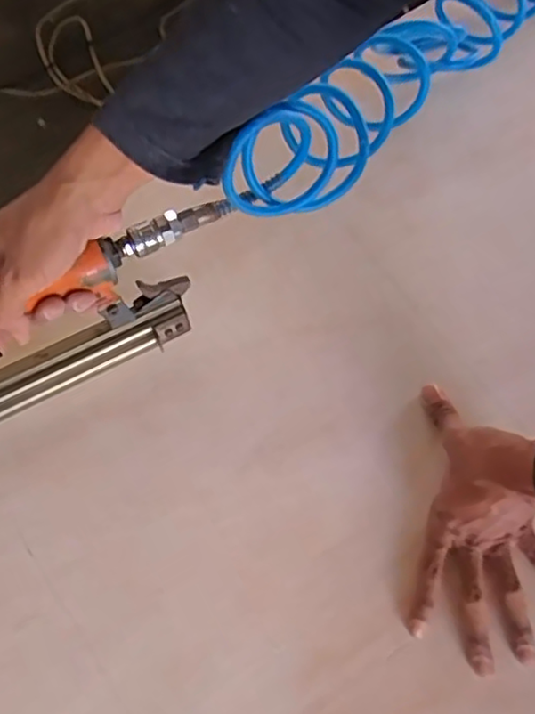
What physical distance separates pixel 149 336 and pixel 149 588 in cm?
19.7

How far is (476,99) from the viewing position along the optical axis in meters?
0.69

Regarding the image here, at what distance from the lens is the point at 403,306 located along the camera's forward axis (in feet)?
1.99

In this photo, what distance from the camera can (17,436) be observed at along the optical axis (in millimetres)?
523

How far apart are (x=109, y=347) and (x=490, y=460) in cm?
29.7

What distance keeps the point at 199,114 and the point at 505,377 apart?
0.35 metres

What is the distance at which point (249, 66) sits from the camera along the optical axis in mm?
386

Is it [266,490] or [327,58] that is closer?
[327,58]

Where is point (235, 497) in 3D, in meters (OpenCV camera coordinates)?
(-0.027, 0.114, 0.533)

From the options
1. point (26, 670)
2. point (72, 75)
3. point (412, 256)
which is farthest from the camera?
point (72, 75)

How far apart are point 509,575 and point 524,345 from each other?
0.20 meters

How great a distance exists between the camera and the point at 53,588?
49.1 centimetres

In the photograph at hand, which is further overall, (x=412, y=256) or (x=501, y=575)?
(x=412, y=256)

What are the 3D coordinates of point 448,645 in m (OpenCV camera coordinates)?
(0.136, 0.220, 0.514)

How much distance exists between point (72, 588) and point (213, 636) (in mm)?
114

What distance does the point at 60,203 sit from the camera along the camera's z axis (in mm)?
390

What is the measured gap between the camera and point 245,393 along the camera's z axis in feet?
1.83

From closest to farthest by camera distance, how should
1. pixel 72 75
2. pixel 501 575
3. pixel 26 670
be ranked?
pixel 26 670 → pixel 501 575 → pixel 72 75

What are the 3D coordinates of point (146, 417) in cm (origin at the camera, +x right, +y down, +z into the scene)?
(-10.2, 5.1, 54.0)

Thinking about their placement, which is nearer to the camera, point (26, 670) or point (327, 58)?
point (327, 58)

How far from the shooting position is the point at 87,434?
20.89 inches

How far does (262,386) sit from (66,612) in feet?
0.77

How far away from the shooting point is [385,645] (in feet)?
1.68
